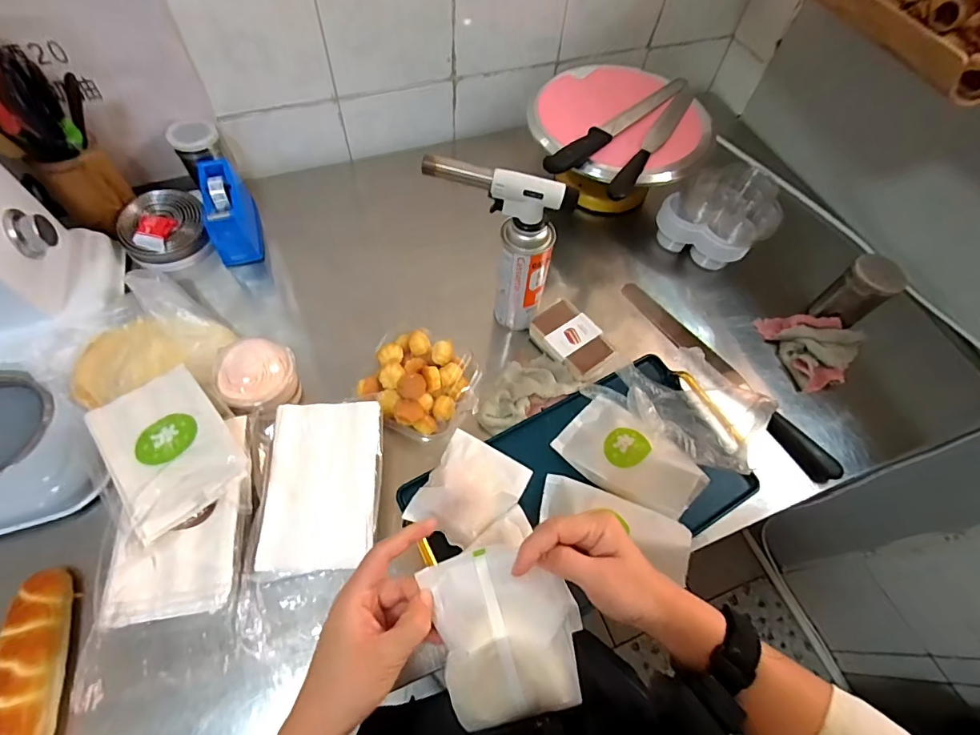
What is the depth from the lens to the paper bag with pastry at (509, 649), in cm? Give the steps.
Opposite edges: (489, 546), (535, 715)
Physical size across the line of sight ≈ 12.7 cm
Apparent size = √((535 - 489)² + (715 - 546)²) = 175 px
Focal length ≈ 460 px
Distance from the camera = focal length · physical size / apparent size = 460 · 12.7 / 175 = 33.4 cm
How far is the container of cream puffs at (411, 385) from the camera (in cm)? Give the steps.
Opposite edges: (375, 356), (472, 408)
Physical size across the line of sight ≈ 14.1 cm
Apparent size = √((472 - 375)² + (408 - 356)²) = 110 px
Distance from the camera = focal length · physical size / apparent size = 460 · 14.1 / 110 = 59.0 cm
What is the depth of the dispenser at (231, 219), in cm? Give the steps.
Opposite edges: (218, 158), (241, 266)
Physical size across the line of sight ≈ 16.7 cm
Apparent size = √((241 - 218)² + (266 - 158)²) = 110 px
Distance from the camera = focal length · physical size / apparent size = 460 · 16.7 / 110 = 69.8 cm
